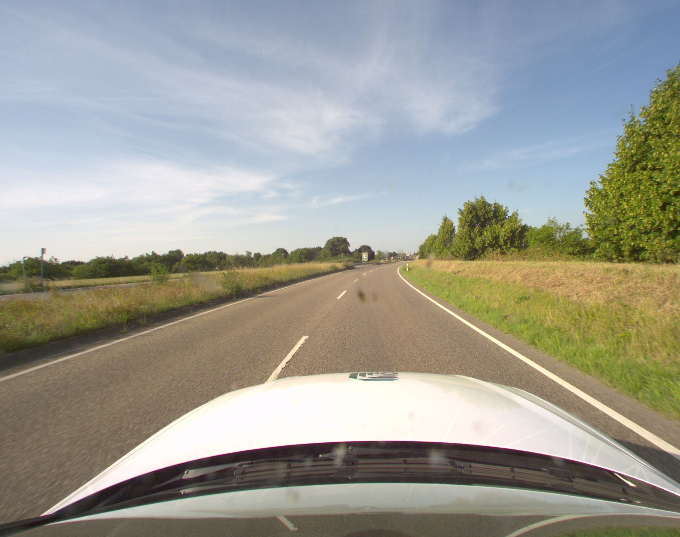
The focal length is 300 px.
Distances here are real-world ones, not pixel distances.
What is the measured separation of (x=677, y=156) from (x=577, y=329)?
598 cm

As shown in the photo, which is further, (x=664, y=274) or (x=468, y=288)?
(x=468, y=288)

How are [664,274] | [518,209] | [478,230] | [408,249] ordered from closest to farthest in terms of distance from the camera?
[664,274] → [518,209] → [478,230] → [408,249]

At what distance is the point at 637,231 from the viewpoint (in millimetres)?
7383

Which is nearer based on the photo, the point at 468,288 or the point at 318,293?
the point at 468,288

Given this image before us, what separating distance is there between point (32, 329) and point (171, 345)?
7.75 ft

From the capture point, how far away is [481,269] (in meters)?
13.2

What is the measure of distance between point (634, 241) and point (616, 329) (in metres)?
4.69

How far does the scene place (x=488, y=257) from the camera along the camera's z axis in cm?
2015

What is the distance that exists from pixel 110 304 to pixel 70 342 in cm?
227

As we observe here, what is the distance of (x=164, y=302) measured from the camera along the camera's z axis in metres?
9.52

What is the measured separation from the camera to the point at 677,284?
455cm

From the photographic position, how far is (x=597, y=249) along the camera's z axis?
9027 mm

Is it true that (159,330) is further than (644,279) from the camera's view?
Yes

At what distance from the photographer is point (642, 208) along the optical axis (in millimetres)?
7367

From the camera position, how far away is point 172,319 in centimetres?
839

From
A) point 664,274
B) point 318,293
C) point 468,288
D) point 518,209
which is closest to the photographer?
point 664,274

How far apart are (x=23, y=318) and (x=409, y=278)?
19.4 meters

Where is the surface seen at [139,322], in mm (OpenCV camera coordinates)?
(-4684, 1247, 7659)

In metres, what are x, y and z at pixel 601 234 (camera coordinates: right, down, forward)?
(7.79, -1.00, 8.17)

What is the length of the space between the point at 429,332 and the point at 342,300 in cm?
541

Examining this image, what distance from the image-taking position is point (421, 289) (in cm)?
1497

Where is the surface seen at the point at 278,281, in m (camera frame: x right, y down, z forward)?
(-3.59, 0.73, 18.65)
